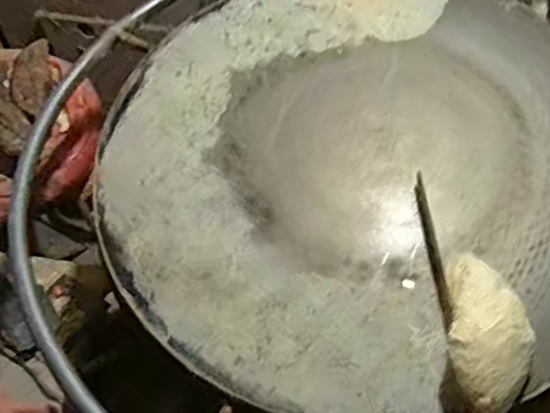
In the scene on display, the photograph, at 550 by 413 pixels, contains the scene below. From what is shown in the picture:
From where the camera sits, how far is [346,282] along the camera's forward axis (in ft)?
1.94

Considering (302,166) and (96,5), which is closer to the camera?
(302,166)

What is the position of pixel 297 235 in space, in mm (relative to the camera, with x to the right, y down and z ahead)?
(26, 32, 623)

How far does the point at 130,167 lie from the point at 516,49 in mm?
507

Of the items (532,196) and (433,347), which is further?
(532,196)

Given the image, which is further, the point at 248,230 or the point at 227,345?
the point at 248,230

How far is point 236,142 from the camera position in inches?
27.42

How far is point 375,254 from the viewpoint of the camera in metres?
0.60

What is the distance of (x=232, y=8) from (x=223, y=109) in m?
0.18

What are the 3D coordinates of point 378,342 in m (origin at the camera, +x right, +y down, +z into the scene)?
(0.103, 0.134, 0.556)

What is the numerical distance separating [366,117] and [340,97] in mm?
48

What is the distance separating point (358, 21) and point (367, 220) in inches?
12.33

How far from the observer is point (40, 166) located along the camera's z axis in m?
0.89

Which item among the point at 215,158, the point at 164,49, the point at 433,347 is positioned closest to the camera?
the point at 433,347

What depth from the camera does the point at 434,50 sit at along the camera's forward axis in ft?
2.47

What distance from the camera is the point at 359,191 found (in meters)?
0.64

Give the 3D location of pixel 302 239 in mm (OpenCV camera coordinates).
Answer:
(32, 36, 620)

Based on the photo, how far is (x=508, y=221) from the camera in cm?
61.2

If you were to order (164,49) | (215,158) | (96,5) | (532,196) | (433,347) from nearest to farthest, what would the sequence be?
(433,347), (532,196), (215,158), (164,49), (96,5)

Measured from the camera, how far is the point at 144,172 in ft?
2.24

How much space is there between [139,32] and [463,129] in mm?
485

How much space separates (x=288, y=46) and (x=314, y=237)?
0.952 feet

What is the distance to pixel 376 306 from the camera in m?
0.57
